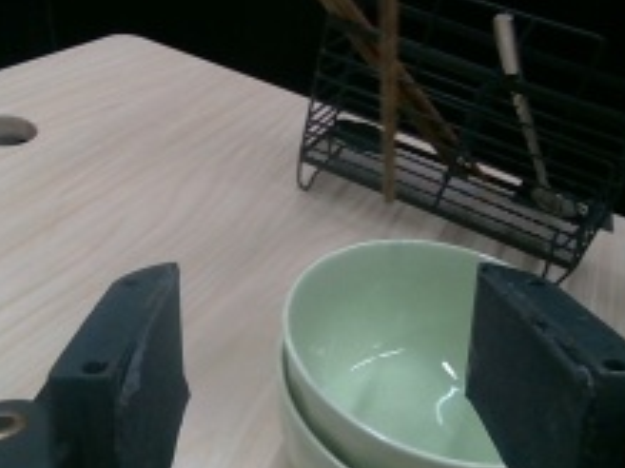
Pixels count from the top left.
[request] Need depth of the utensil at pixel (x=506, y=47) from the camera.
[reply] About 0.352 metres
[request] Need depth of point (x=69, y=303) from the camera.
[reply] About 0.326 metres
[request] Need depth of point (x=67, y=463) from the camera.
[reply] About 0.066 metres
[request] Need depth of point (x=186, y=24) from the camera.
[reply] About 1.343 metres
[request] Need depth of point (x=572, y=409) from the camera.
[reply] About 0.075 metres
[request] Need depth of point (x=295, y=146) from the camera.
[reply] About 0.530 metres
